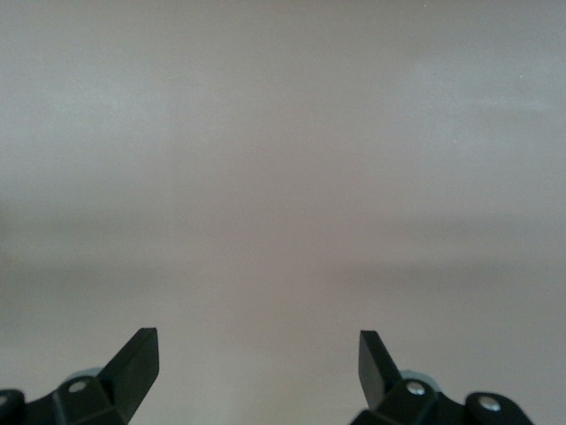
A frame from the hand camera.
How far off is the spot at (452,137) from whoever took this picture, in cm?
~49.9 centimeters.

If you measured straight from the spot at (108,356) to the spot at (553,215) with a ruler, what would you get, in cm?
~74.6 centimeters.

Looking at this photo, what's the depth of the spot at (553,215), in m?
~0.516 meters.

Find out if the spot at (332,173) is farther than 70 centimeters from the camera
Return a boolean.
False

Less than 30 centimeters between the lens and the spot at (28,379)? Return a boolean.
False

